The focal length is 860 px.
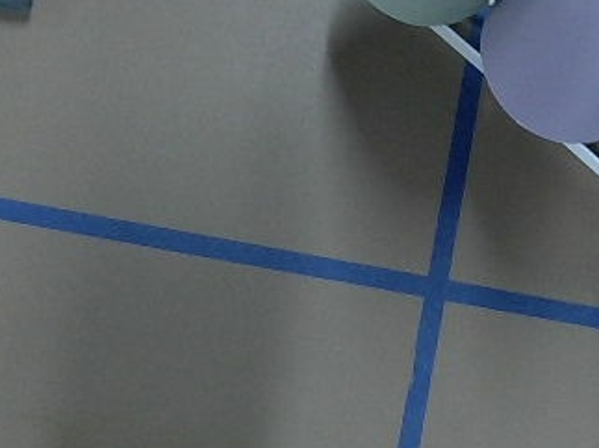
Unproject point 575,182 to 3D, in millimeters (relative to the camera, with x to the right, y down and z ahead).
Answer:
(135, -20, 409)

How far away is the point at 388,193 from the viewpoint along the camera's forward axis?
41.3 centimetres

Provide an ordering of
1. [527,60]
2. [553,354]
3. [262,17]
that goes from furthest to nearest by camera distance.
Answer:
[262,17]
[553,354]
[527,60]

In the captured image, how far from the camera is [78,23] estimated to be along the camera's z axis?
0.429 metres

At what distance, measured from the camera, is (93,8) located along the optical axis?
0.430 m

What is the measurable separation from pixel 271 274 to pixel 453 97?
12.4 cm

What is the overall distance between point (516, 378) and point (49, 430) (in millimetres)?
215

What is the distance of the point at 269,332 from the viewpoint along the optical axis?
407mm

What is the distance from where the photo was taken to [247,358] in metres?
0.406

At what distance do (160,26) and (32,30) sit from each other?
0.199 ft

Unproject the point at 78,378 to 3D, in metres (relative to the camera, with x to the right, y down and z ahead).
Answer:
(-0.099, 0.070, 0.409)

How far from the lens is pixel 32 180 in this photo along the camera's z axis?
1.381 feet

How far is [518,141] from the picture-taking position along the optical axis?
0.413 metres

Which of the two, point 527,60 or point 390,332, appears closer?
point 527,60

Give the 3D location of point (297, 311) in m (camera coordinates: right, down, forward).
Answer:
(0.000, 0.041, 0.408)

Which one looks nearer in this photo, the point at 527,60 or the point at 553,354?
the point at 527,60

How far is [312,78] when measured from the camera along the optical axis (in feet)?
1.382

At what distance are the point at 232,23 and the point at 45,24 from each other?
8.9 cm

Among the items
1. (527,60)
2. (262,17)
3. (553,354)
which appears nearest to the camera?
(527,60)

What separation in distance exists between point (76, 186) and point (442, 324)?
0.185 meters

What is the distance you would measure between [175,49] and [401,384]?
0.195 metres

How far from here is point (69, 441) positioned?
0.405m

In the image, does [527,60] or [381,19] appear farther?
[381,19]
